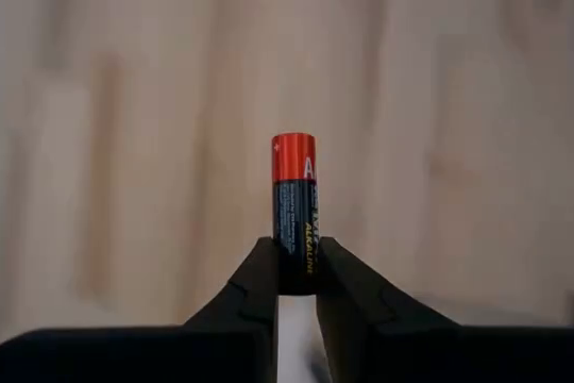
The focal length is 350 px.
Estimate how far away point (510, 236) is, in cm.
27.6
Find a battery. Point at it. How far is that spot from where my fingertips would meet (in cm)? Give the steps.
Where the fingertips would meet: at (294, 254), depth ≈ 11.0 cm
Battery: at (294, 170), depth ≈ 10.3 cm
Forward = object depth - fingertip depth = 10.3 - 11.0 = -0.7 cm
Right of the fingertips ≈ -0.1 cm
Down from the fingertips ≈ -2.6 cm
Total distance = √(forward² + right² + down²) = √((-0.7)² + (-0.1)² + (-2.6)²) = 2.7 cm
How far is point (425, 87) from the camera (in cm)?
28.0
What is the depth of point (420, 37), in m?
0.281
